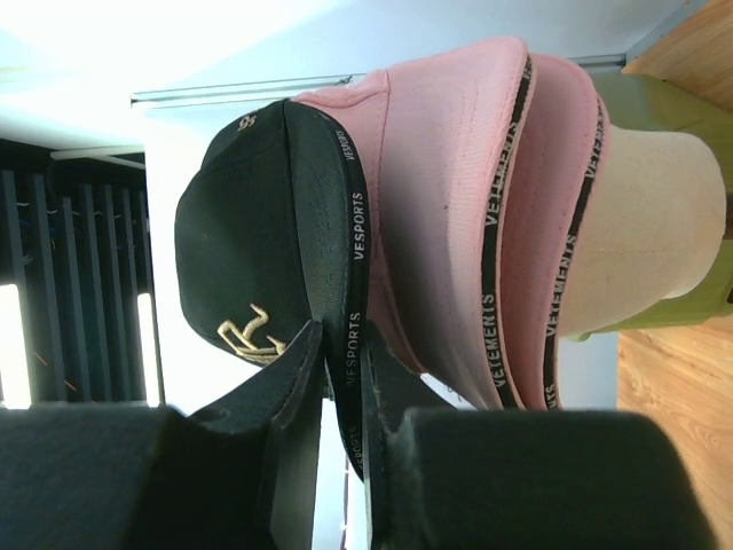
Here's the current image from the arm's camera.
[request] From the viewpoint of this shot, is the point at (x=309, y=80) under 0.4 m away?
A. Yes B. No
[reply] B
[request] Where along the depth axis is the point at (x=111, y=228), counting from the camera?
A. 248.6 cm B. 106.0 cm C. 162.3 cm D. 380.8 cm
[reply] A
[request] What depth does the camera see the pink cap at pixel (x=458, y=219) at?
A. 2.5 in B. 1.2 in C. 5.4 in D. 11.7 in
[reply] C
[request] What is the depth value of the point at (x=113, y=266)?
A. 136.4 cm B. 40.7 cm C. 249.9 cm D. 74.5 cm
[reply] C
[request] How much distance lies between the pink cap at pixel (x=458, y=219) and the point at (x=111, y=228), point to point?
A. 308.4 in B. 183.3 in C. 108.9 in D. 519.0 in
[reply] C
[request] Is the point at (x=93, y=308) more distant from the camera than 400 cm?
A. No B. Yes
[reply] A
